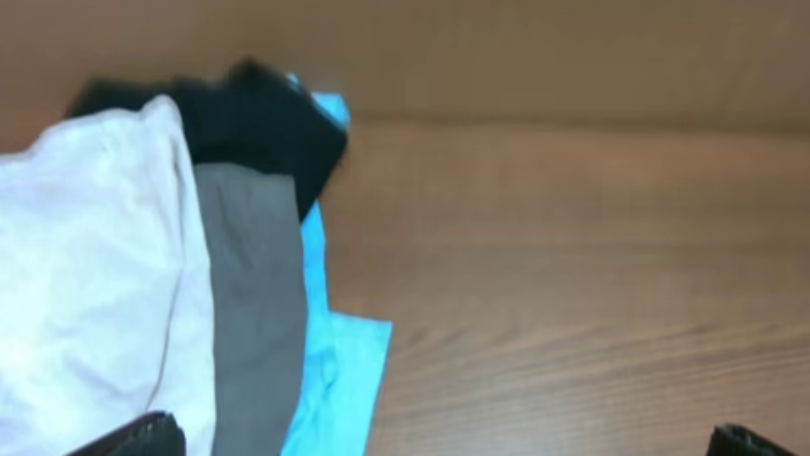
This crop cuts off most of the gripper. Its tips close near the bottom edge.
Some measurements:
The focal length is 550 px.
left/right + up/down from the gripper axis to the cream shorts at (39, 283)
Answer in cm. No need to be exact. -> You'd move 31cm to the left and 13cm down.
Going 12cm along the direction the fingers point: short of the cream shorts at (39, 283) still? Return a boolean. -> True
